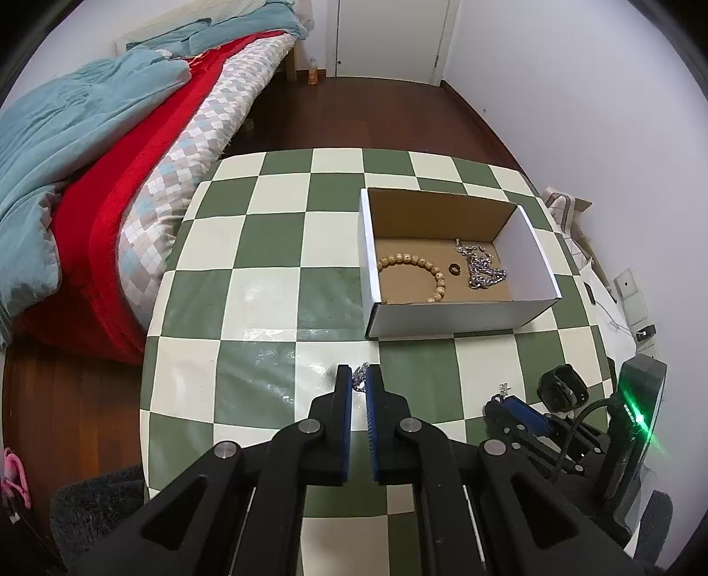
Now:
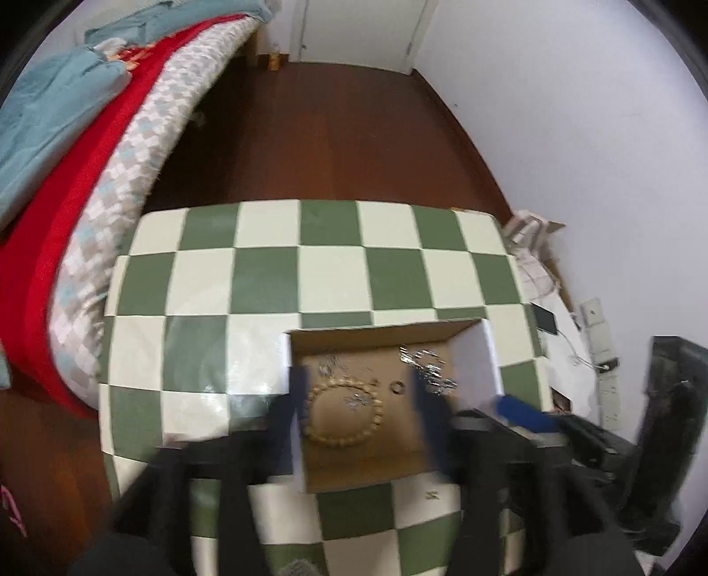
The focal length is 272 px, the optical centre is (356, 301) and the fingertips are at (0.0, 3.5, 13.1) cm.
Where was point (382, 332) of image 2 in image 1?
[440, 211]
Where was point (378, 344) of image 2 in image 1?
[435, 237]
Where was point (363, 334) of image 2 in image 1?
[424, 210]
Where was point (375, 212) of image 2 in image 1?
[424, 156]
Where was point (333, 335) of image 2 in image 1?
[400, 199]
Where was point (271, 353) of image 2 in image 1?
[343, 238]
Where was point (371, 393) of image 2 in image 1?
[432, 269]
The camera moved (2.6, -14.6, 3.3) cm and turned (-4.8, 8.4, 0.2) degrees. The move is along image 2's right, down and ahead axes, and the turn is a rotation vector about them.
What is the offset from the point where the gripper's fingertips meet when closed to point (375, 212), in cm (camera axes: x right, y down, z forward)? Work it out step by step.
In image 1: (424, 156)
Lens distortion: too large to triangulate
Depth ≈ 34.2 cm
Right of the camera ≈ 2.6 cm
Down from the camera ≈ -11.6 cm
Offset = (right, down, depth) - fingertips = (2.6, -11.6, 34.2) - (0.0, 3.5, 13.1) = (2.6, -15.1, 21.1) cm
Would the fingertips close on that exact spot? no
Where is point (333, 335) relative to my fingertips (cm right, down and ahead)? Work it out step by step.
In image 1: (400, 199)
Lens distortion: small
Without the rotation = (400, 199) rotated by (4.8, -8.4, -0.2) degrees = (360, 174)
Disparity in y = 174 - 335 = -161 px
Pixels from centre = 174 - 301 = -127 px
Depth = (focal length · move down - pixels from centre · move ahead) / disparity = (272 · (-14.6) - (-127) · 3.3) / (-161) = (-3971.2 - (-419.1)) / (-161) = -3552.1 / (-161) = 22.1 cm
Right of the camera = (x - centre x) · depth / focal length = (333 - 356) · 22.1 / 272 = -1.9 cm
Down from the camera = (y - centre y) · depth / focal length = (335 - 301) · 22.1 / 272 = 2.8 cm
Offset = (right, down, depth) - fingertips = (-1.9, 2.8, 22.1) - (0.0, 3.5, 13.1) = (-1.9, -0.7, 9.0) cm
Would the fingertips close on that exact spot? no
